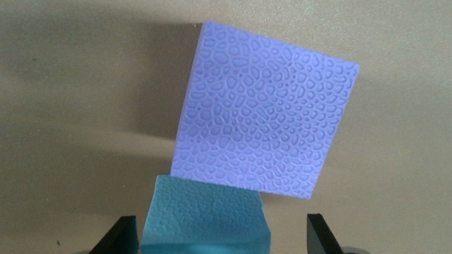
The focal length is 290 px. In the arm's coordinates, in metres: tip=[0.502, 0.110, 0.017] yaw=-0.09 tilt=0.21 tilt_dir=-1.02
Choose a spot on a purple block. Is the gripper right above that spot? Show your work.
Purple block: at (263, 121)
Spot straight below the gripper: (222, 222)
Error right in the picture ≈ 0.014 m
Error up in the picture ≈ 0.073 m
Picture right, in the arm's axes = (cos(yaw), sin(yaw)) = (cos(-0.09), sin(-0.09)) = (0.996, -0.090)
Picture up, in the arm's axes = (-sin(yaw), cos(yaw)) = (0.090, 0.996)
Move = error right × picture right + error up × picture up = 0.014 × (0.996, -0.090) + 0.073 × (0.090, 0.996) = (0.021, 0.071) m
New position = tip + move = (0.502, 0.110) + (0.021, 0.071) = (0.523, 0.181) m
Length of the move = √(0.021² + 0.071²) = 0.074 m
Lined up (within 0.02 m)? 0.074 ≥ 0.02, so no
